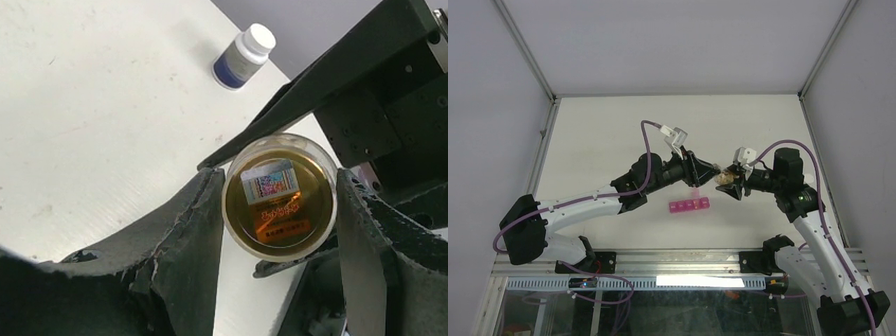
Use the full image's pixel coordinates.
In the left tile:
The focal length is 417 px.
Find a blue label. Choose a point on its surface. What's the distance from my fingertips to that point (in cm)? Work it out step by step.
Where the fingertips would meet: at (281, 178), depth ~ 14.9 cm
Blue label: at (242, 57), depth ~ 52.1 cm
Ahead = object depth - fingertip depth = 52.1 - 14.9 = 37.2 cm
Right of the fingertips ~ -4.9 cm
Down from the fingertips ~ -10.6 cm
Total distance = sqrt(ahead**2 + right**2 + down**2) = sqrt(37.2**2 + (-4.9)**2 + (-10.6)**2) = 39.0 cm
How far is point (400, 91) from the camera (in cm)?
19.9
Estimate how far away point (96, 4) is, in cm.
49.2
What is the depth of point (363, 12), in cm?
61.5
